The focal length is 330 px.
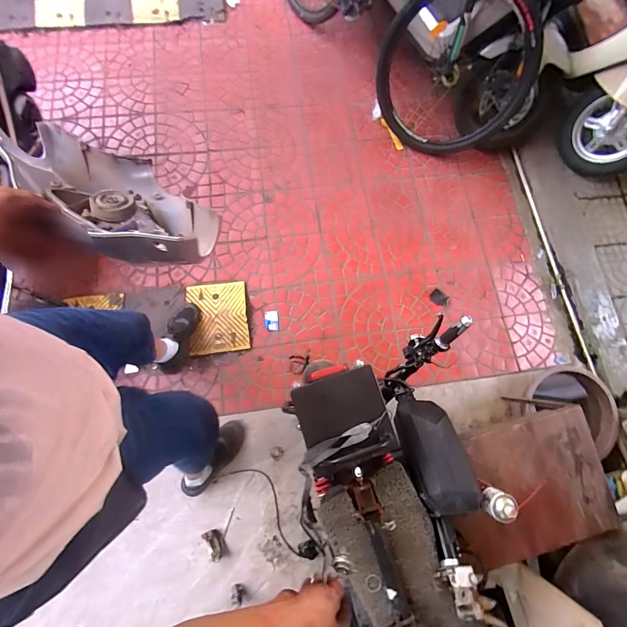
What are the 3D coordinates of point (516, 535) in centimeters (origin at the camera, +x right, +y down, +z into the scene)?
(55.8, 61.0, 89.8)

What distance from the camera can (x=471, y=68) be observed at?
1451 millimetres

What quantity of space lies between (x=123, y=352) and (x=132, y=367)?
23.17 inches

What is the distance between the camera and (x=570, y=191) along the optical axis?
1.59 meters

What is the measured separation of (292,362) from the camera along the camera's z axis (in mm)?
1343

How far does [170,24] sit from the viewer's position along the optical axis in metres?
1.71

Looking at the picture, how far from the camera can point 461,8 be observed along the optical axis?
129.2 centimetres

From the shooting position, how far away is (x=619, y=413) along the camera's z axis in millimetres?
1317

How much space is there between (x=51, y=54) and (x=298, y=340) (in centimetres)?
200.0

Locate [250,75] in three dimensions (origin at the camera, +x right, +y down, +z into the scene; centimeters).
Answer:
(-32.5, -122.5, 168.4)

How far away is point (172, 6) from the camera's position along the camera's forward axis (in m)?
1.81

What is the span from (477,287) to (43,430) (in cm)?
155.3

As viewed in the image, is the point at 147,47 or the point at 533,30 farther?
the point at 147,47

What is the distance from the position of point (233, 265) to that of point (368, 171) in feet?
2.67

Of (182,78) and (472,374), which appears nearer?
(472,374)

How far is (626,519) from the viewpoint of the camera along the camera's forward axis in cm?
113.4

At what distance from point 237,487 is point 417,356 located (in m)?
0.84

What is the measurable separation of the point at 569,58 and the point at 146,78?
6.488 ft

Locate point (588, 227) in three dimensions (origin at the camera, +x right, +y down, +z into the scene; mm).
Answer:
(1286, -399, 1529)

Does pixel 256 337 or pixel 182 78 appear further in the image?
pixel 182 78

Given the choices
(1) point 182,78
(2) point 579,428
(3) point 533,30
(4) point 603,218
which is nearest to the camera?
(2) point 579,428

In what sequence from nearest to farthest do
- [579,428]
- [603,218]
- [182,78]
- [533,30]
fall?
[579,428], [533,30], [603,218], [182,78]

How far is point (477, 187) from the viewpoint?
1.62 metres
